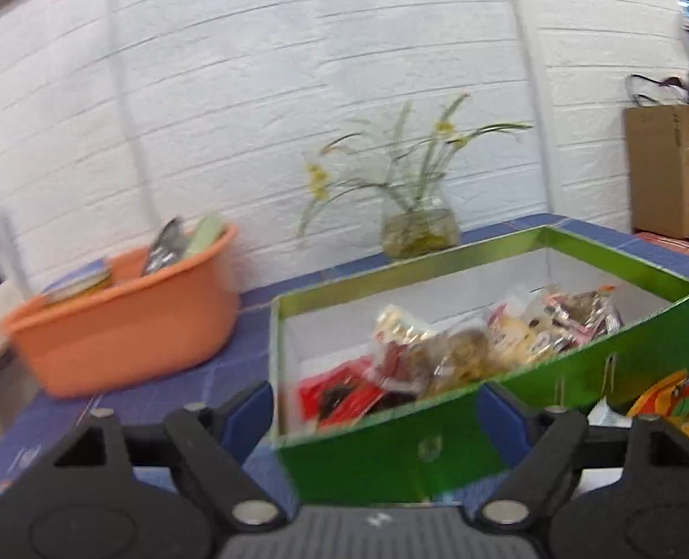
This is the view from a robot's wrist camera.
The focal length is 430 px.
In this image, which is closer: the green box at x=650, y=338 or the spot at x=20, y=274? green box at x=650, y=338
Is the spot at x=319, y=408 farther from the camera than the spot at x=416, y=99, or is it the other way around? spot at x=416, y=99
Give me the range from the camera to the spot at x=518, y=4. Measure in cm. 57.7
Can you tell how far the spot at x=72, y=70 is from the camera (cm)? 51.7
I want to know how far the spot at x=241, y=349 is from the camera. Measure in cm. 45.8
